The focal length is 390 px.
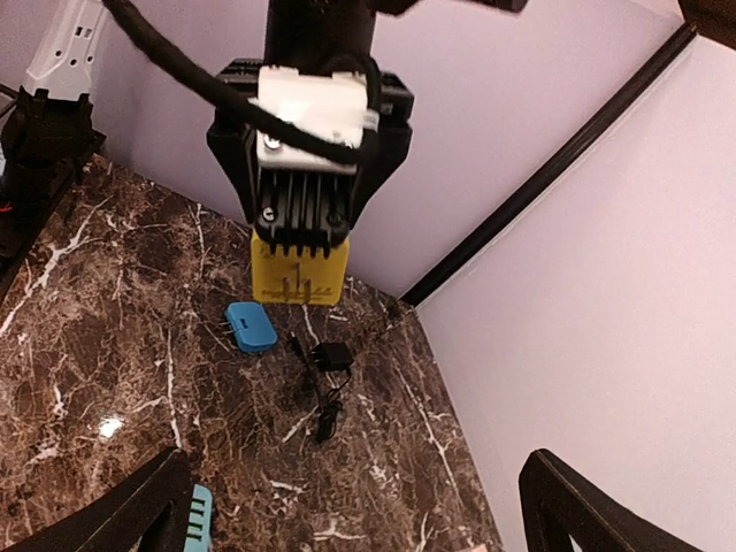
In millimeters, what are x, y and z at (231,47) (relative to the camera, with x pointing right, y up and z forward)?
(-178, 326, 477)

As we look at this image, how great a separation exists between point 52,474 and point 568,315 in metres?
0.74

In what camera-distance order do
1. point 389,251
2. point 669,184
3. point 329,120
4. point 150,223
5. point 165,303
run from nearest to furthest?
point 329,120, point 165,303, point 150,223, point 669,184, point 389,251

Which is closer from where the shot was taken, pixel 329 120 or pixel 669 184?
pixel 329 120

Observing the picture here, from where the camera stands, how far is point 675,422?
0.42 metres

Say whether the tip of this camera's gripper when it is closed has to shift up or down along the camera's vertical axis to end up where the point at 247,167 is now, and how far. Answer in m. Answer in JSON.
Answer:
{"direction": "up", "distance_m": 0.110}

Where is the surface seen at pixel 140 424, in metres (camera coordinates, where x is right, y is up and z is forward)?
(-0.196, -0.134, 0.304)

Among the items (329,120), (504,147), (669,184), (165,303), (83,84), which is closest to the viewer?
(329,120)

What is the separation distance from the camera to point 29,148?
0.27 metres

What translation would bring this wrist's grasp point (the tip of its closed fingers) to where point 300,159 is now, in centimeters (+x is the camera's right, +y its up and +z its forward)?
(-2.0, 9.2, 3.6)

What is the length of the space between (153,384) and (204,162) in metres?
0.40

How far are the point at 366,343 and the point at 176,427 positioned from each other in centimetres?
37.4

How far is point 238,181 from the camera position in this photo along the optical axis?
0.21 meters

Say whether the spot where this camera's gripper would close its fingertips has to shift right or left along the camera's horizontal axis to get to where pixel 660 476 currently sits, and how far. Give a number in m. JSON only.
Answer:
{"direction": "right", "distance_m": 0.442}

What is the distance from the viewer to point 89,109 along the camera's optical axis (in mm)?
298

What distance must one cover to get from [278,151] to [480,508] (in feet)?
2.05

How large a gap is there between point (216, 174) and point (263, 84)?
1.693 ft

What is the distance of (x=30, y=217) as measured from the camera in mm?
329

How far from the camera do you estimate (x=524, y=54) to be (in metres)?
0.57

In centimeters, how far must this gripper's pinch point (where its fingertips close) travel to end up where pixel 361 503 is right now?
38.2

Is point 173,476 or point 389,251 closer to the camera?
point 173,476

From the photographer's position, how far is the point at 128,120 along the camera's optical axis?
1.689 ft

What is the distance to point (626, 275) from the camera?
0.57 meters

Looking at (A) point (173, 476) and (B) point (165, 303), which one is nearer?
(A) point (173, 476)

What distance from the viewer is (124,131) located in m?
0.53

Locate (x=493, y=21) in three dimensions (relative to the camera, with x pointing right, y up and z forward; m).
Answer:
(0.223, 0.418, 0.524)

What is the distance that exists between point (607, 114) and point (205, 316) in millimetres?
831
